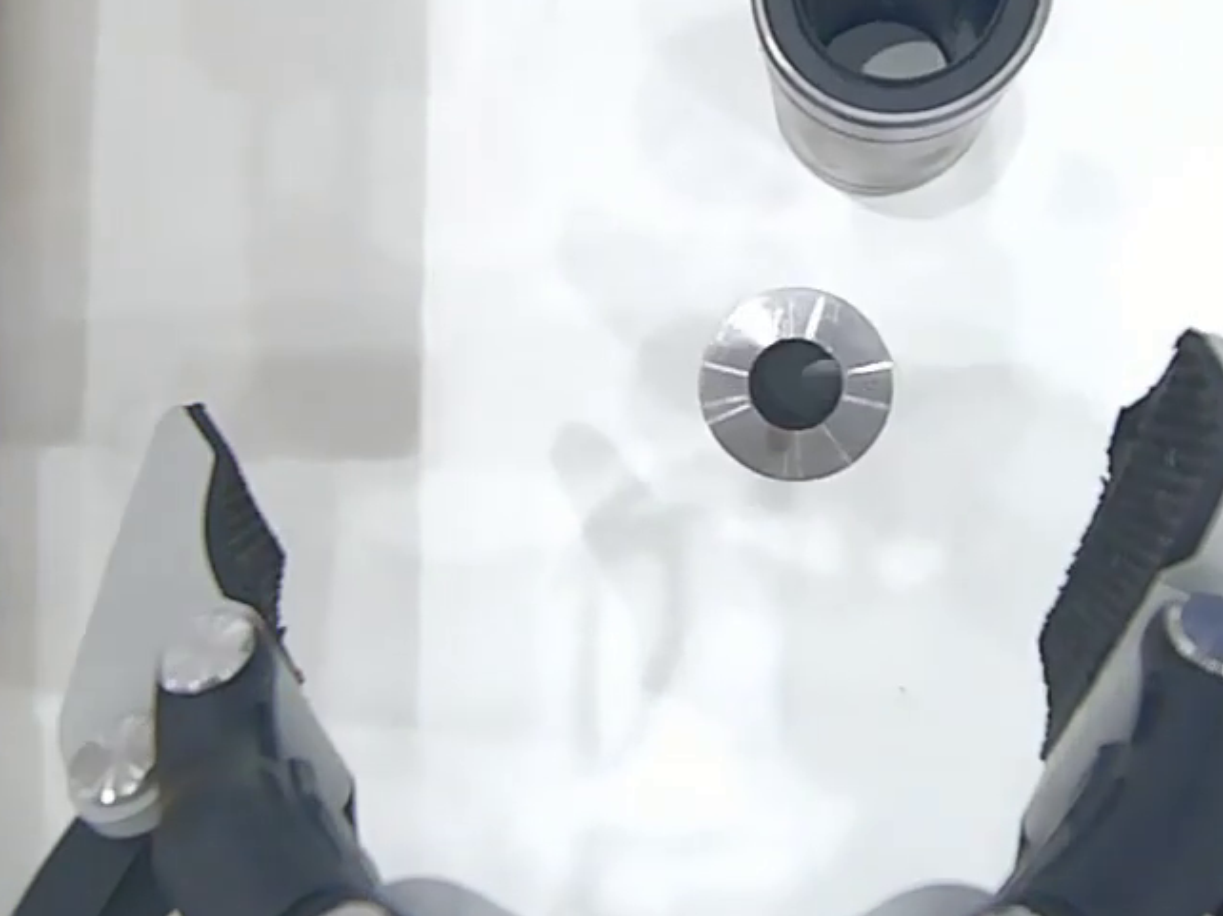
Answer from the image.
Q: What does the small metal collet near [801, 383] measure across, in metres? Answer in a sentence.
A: The real width of the small metal collet near [801, 383] is roughly 0.037 m.
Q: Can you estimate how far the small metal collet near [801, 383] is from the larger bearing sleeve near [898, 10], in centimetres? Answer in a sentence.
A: Measured point to point, the larger bearing sleeve near [898, 10] and the small metal collet near [801, 383] are 9.8 cm apart.
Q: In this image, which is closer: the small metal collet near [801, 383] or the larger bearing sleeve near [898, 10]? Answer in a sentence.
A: The nearer to the camera, of the small metal collet near [801, 383] and the larger bearing sleeve near [898, 10], is the small metal collet.
